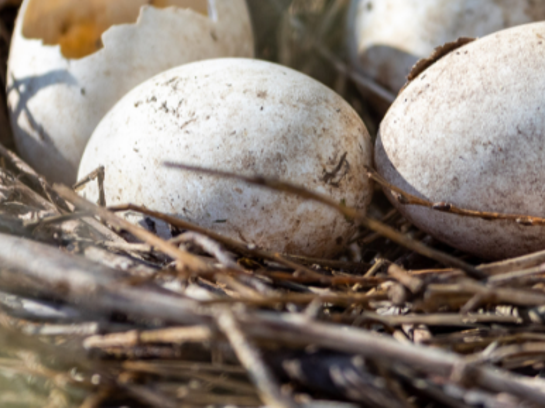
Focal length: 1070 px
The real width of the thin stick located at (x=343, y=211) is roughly 2 mm.
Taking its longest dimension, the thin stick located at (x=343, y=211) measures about 67 mm.
